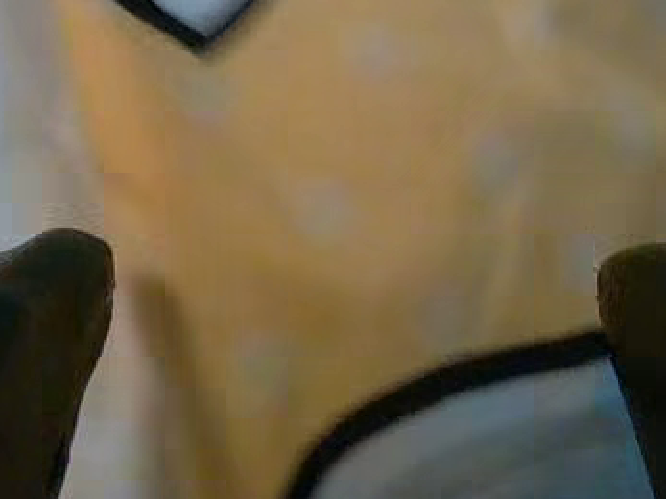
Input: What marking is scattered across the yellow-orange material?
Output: Faint, pale greyish spots
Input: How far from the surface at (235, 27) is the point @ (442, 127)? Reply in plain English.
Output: About 4.0 cm apart.
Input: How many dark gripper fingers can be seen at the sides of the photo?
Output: There are two gripper fingers.
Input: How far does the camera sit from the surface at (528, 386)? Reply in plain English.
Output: It's about 13.9 cm away.
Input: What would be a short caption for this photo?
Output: Gripper over dark-edged fabric
